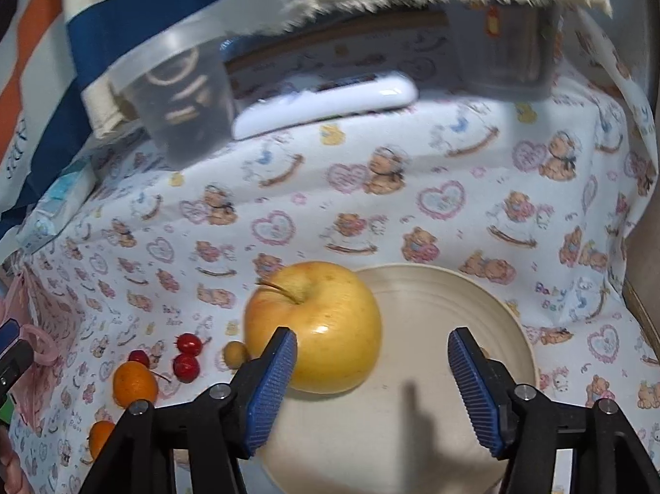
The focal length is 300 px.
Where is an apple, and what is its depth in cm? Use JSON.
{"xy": [319, 326], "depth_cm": 15.7}
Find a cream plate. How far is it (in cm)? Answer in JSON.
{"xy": [422, 438], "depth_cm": 16.2}
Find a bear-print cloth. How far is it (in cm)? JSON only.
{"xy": [422, 199], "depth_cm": 21.7}
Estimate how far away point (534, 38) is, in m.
0.13
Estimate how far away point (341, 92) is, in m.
0.18
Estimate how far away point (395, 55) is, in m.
0.25
